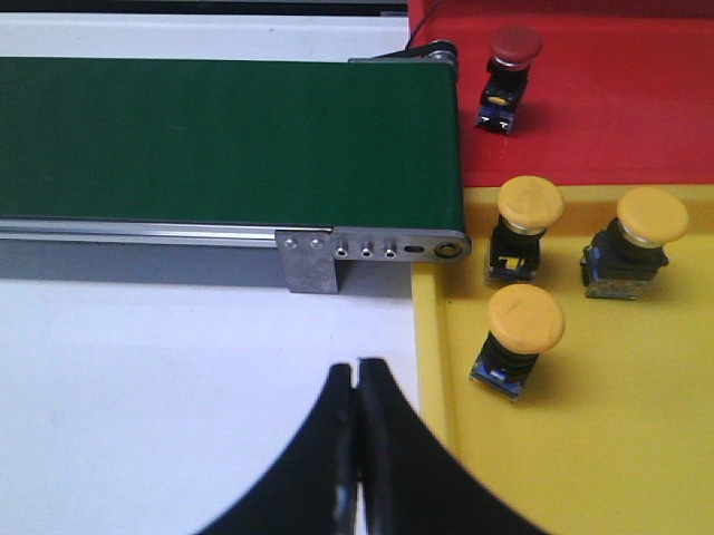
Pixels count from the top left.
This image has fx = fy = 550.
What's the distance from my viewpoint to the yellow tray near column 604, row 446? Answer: 30.8 cm.
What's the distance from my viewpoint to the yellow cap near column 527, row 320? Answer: 27.0 cm.
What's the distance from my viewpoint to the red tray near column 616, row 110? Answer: 46.2 cm.
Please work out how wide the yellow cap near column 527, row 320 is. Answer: 3.6 cm.
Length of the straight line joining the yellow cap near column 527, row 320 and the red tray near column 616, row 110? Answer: 27.9 cm.
